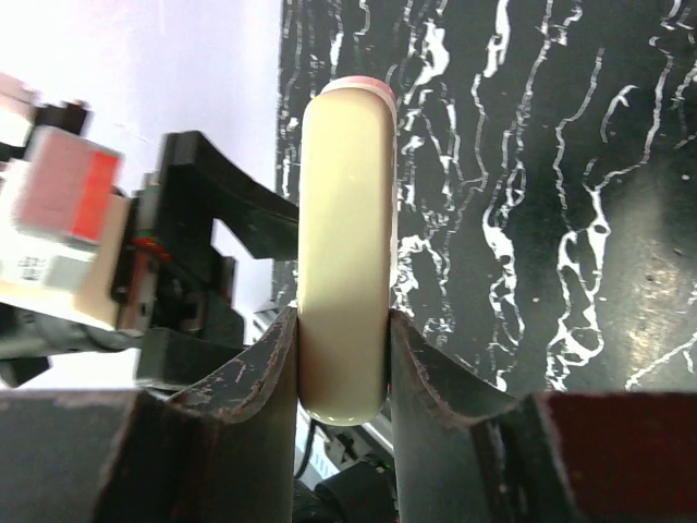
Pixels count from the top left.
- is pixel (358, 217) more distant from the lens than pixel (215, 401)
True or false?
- true
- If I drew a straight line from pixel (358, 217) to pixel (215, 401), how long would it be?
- Straight line: 70 mm.
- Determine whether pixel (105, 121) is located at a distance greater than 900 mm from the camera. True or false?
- false
